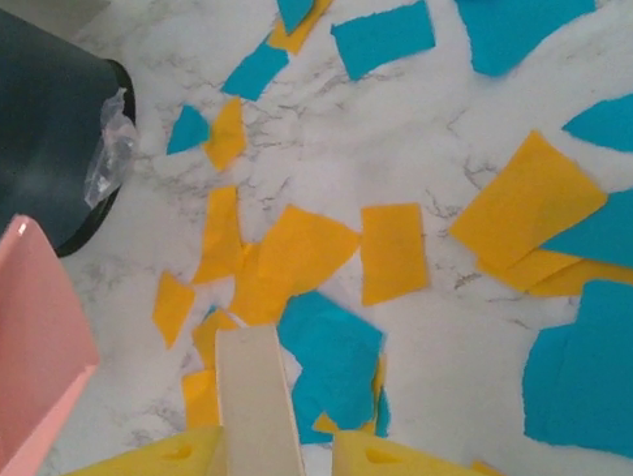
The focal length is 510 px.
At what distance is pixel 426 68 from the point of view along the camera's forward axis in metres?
0.31

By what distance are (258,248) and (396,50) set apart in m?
0.16

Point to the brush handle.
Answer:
(262,433)

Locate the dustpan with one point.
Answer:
(11, 368)

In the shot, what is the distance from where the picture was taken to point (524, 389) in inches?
9.37

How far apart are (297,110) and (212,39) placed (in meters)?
0.14

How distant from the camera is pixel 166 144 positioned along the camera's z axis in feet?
1.53

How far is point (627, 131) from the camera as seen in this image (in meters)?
0.24

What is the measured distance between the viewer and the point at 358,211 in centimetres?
31.7

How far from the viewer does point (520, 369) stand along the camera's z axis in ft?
0.79

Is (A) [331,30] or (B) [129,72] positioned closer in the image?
(A) [331,30]

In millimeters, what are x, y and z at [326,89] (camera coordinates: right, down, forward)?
(6, -102, 356)

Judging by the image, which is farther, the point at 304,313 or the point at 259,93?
the point at 259,93

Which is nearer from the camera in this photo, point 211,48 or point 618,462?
point 618,462

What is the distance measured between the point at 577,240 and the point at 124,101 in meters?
0.43

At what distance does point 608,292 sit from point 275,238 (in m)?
0.20

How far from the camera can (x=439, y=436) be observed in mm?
257

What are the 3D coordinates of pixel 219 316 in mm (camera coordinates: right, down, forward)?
(-72, 58, 374)

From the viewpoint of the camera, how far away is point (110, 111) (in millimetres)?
487
